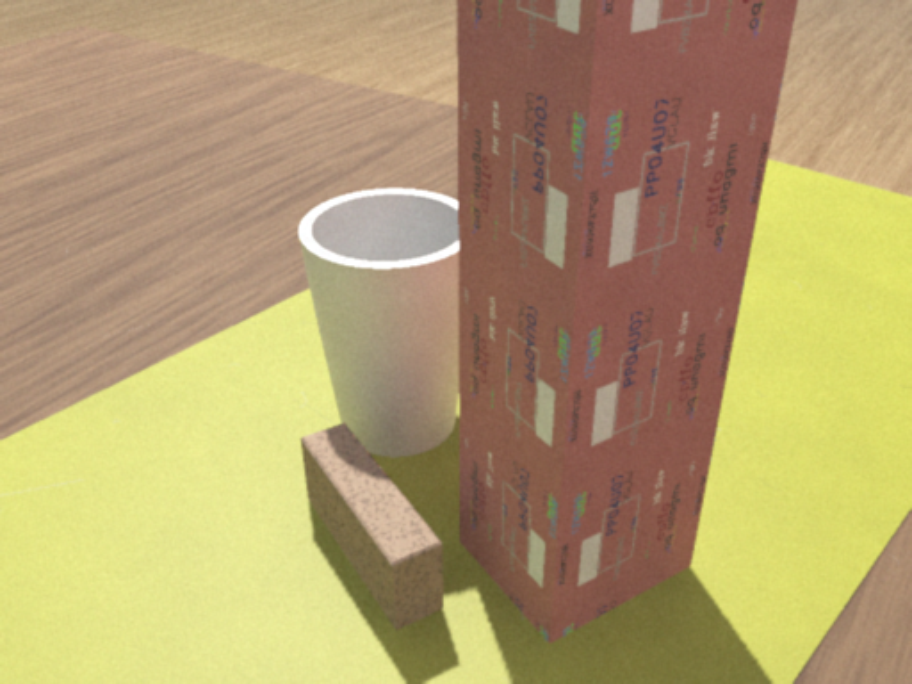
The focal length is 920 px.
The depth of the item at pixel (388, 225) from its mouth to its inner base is 3.2 in.
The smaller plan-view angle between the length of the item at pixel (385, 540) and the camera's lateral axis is 59°.
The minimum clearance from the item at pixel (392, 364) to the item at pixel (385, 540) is 0.6 in.
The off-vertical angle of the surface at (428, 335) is 6°.
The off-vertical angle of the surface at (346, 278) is 4°.
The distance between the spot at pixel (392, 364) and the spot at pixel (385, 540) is 2.8 in.
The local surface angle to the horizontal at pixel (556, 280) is 90°.
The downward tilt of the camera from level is 33°.
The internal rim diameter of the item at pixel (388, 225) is 2.2 in.
